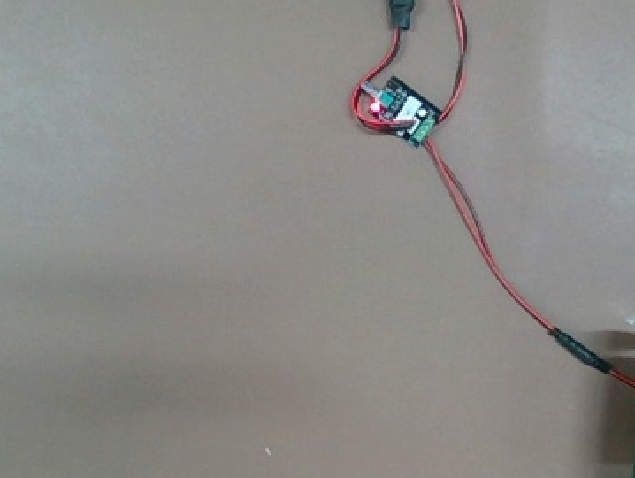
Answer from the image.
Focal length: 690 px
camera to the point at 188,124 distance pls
Roughly 0.575 meters
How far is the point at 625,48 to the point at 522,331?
Roughly 0.241 meters
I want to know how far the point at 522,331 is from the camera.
Roughly 0.560 meters
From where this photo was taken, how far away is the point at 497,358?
Roughly 0.564 meters
